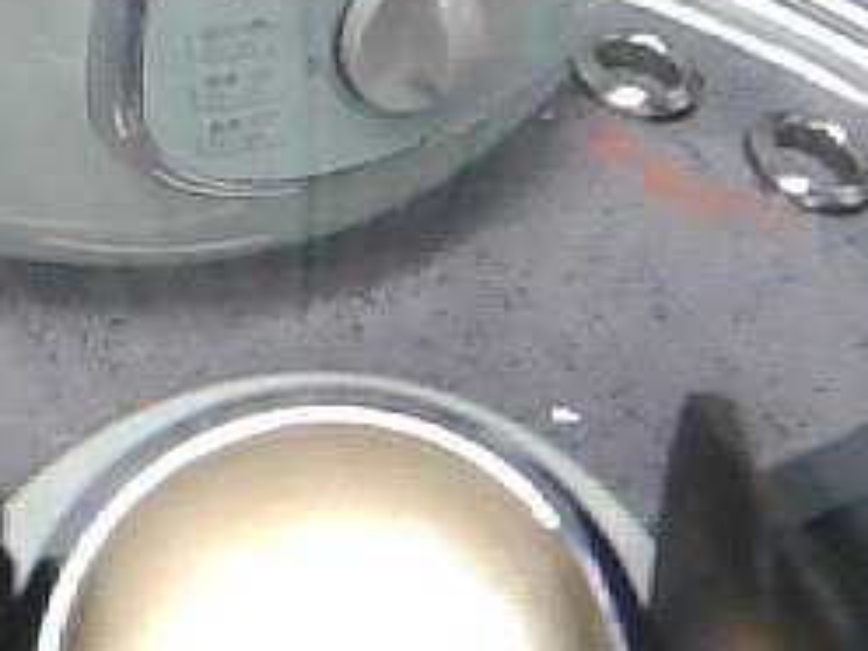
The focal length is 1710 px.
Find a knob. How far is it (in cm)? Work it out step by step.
Location: (414, 43)
Endpoints: (337, 36), (491, 36)
Size in pixels = 491 − 337 = 154 px
Physical size ≈ 3.1 cm
Depth = focal length × physical size ÷ size in pixels = 1710 × 3.1 ÷ 154 = 34.4 cm
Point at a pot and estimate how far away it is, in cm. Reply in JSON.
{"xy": [103, 110], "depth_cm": 33.4}
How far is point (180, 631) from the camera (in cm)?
10.8
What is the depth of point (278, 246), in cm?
38.6
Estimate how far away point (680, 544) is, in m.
0.111
